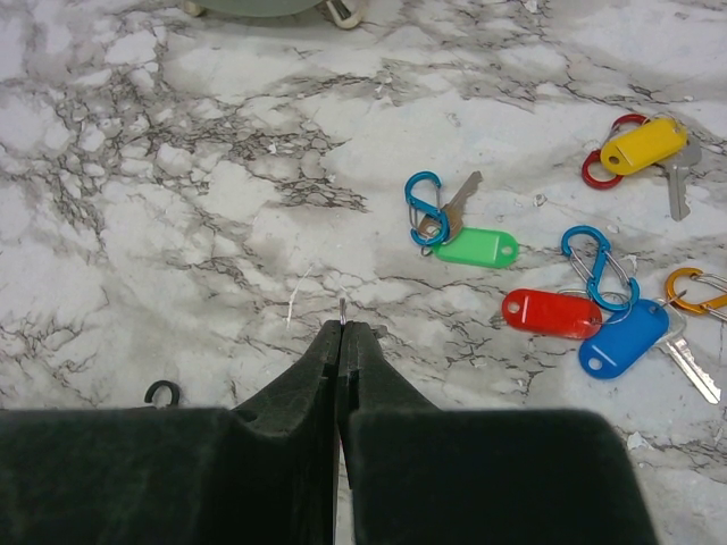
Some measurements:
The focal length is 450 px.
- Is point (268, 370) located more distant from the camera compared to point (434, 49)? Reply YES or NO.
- NO
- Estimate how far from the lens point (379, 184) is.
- 11 inches
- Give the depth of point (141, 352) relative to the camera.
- 11 inches
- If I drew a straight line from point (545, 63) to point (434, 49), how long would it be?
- 3 inches
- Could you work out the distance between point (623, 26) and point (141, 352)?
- 15 inches
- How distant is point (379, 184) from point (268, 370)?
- 5 inches
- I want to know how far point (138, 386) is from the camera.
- 11 inches
